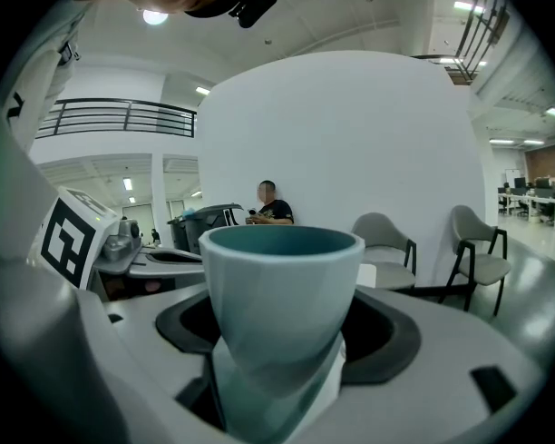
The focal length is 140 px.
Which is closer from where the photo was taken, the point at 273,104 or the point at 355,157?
the point at 355,157

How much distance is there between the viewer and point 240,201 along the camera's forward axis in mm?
1872

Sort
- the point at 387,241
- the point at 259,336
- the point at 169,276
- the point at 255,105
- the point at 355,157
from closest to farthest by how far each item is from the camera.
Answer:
the point at 259,336
the point at 169,276
the point at 387,241
the point at 355,157
the point at 255,105

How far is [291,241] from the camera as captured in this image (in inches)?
3.93

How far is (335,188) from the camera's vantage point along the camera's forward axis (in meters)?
1.125

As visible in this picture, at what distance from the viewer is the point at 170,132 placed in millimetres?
2210

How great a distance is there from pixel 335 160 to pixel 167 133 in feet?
10.457

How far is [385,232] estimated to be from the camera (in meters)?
0.891

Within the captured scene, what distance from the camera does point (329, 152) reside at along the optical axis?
108.5 centimetres

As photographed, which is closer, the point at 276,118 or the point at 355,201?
the point at 355,201

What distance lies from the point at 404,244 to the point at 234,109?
257.8 centimetres

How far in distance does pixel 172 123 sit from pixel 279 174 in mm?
2979

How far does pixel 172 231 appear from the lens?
5.817 feet

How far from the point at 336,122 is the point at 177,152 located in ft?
9.373

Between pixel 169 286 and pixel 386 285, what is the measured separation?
2.996 feet

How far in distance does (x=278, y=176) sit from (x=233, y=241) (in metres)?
1.445

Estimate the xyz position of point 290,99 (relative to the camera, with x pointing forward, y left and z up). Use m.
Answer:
(1.168, -0.135, 1.307)

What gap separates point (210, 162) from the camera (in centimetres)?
221.2

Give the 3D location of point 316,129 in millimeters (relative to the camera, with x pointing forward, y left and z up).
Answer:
(1097, -362, 855)

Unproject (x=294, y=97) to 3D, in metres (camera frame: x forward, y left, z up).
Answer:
(1.140, -0.171, 1.308)

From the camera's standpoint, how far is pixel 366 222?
0.984 meters

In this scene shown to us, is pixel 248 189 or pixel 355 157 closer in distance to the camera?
pixel 355 157

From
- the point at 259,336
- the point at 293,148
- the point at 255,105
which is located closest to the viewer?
the point at 259,336
